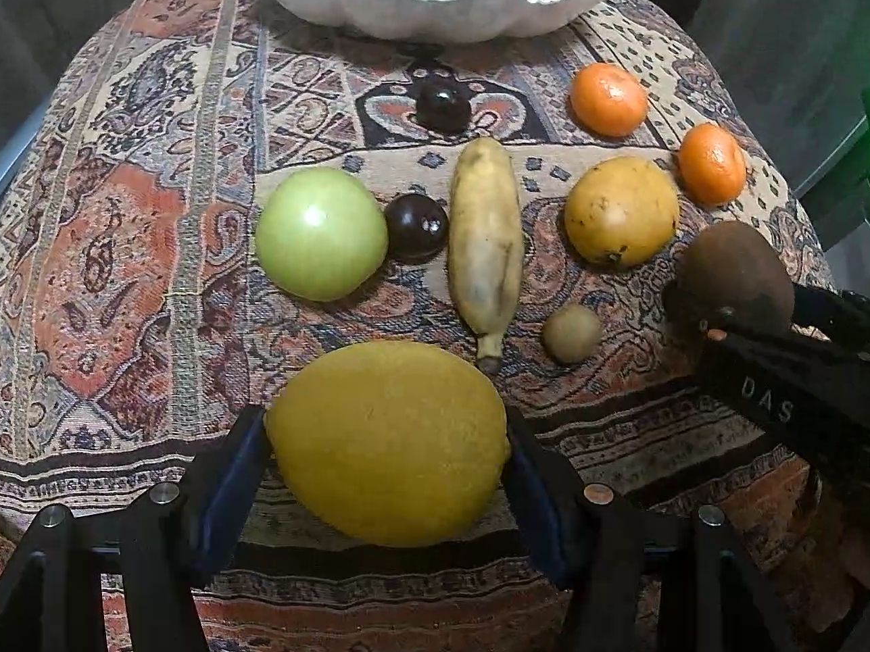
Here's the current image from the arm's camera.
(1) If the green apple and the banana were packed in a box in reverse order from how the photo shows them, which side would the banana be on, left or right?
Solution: Left.
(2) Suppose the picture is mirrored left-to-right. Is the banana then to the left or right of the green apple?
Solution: Left.
